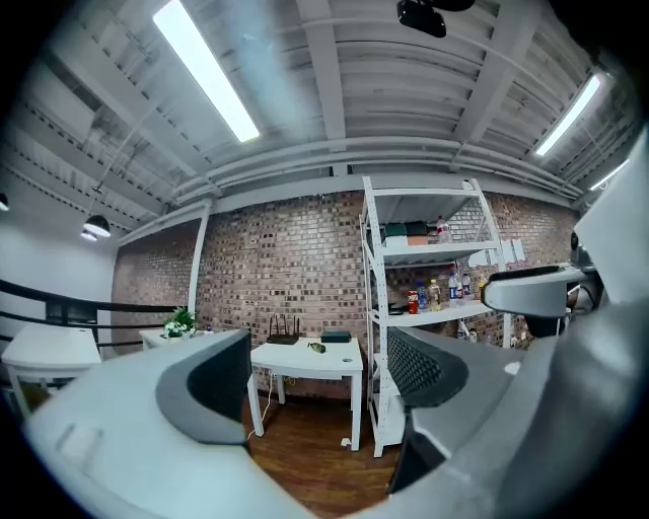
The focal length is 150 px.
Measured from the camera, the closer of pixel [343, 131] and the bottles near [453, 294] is the bottles near [453, 294].
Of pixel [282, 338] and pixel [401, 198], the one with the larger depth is pixel [282, 338].
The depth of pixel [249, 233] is 1.81 metres.
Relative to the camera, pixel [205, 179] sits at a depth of 1.54 metres.
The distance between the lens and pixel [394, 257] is 1.03 metres.
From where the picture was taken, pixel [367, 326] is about 1.30 metres away.
